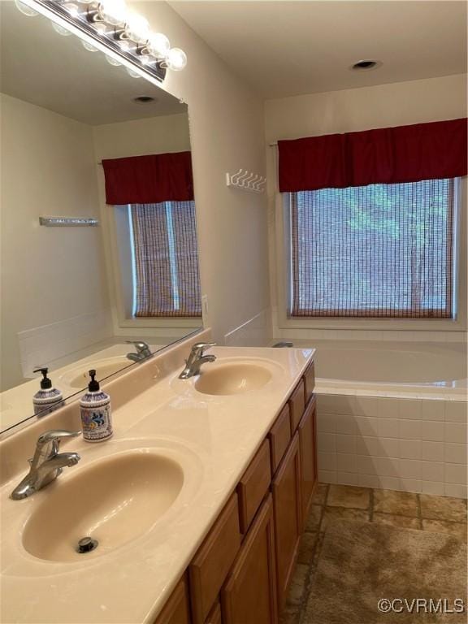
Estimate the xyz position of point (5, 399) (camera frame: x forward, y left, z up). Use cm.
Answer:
(117, 59, -23)

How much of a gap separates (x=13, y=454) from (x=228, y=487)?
0.55 metres

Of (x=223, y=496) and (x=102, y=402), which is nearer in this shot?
(x=223, y=496)

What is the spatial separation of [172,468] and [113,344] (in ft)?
2.00

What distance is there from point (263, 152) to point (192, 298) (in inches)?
69.8

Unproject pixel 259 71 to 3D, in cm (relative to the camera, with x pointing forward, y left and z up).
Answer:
(284, -16, 150)

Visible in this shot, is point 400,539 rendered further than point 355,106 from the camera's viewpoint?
No

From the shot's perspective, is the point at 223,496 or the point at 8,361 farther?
the point at 8,361

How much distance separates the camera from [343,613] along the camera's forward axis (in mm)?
1697

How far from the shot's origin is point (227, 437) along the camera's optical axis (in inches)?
48.9

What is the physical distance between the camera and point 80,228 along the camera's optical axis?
4.82 feet

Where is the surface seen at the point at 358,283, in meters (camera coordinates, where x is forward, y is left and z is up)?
(3.54, -0.97, 0.22)

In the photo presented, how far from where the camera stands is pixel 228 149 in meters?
2.71

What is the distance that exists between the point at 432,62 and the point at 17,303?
2.87 m

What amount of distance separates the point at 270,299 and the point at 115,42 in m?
2.34

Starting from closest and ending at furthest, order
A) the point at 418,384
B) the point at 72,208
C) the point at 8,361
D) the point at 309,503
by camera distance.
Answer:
the point at 8,361
the point at 72,208
the point at 309,503
the point at 418,384

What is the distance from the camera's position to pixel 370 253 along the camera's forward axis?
3.47 m

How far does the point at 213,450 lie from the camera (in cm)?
117

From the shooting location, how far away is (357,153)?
3.24 meters

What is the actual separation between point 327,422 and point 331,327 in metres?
1.25

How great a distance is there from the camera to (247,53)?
2525 mm

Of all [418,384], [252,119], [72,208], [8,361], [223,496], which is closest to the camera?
[223,496]

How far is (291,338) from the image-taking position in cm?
373
